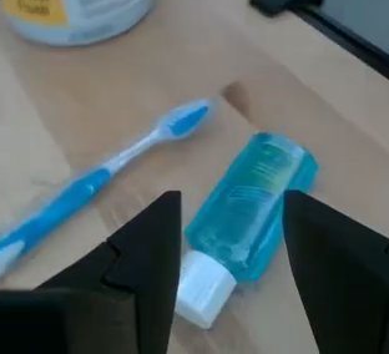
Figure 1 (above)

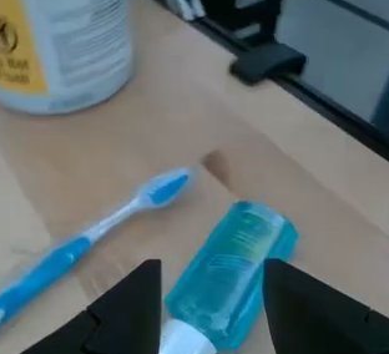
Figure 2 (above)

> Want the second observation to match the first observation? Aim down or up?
Down
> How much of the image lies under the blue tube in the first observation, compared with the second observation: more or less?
More
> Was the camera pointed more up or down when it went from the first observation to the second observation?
Up
